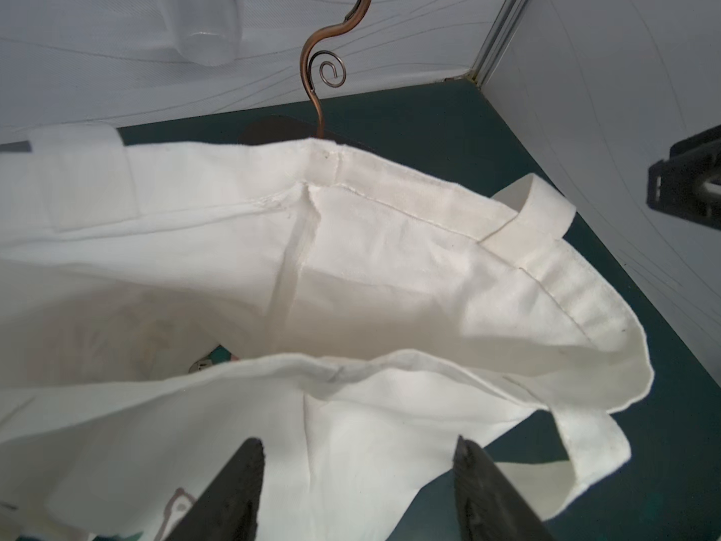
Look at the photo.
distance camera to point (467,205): 15.1 cm.
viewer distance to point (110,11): 35.9 cm.
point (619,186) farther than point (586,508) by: 19.3 cm.
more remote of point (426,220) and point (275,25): Point (275,25).
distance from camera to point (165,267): 14.9 cm.
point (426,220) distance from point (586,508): 38.3 cm.
